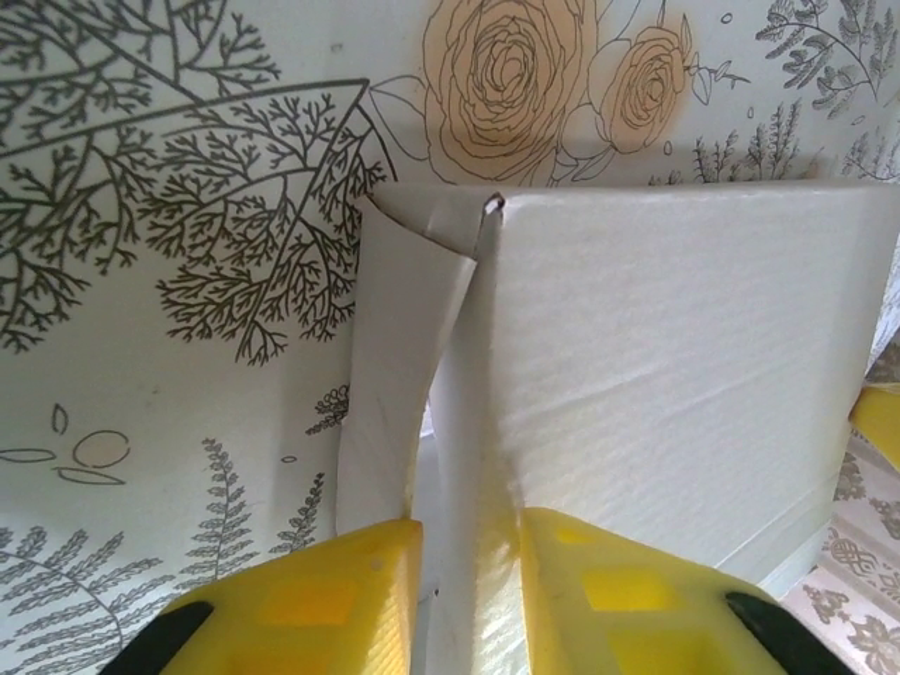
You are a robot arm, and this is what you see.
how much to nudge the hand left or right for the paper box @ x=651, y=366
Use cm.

Right by 3.7 cm

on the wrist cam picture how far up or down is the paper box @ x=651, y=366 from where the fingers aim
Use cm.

Up by 1.9 cm

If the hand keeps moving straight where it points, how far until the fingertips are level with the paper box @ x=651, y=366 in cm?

Around 2.6 cm

